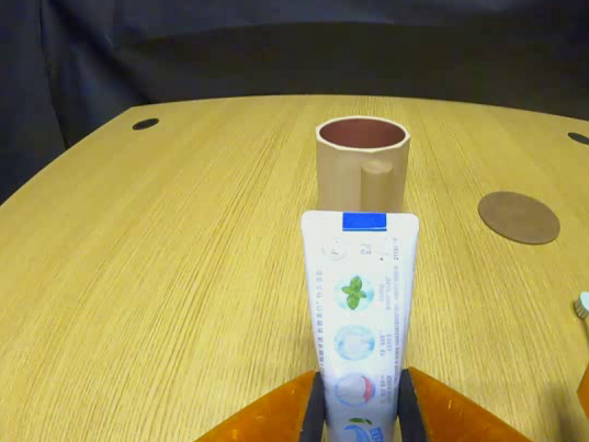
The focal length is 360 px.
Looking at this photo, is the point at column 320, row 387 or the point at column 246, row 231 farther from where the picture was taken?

The point at column 246, row 231.

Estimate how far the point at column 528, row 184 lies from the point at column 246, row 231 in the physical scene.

32.8cm.

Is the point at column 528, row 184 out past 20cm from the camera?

Yes.

